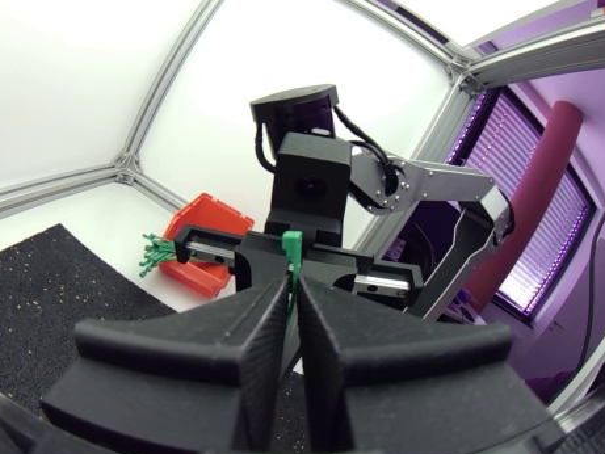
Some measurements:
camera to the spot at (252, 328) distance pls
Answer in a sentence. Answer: It's roughly 0.05 m from the lens.
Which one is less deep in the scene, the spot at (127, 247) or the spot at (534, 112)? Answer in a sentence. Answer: The nearer one is the spot at (127, 247).
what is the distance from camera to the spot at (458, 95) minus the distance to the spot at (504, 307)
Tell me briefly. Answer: About -1.92 m.
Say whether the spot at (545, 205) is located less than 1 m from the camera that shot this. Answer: no
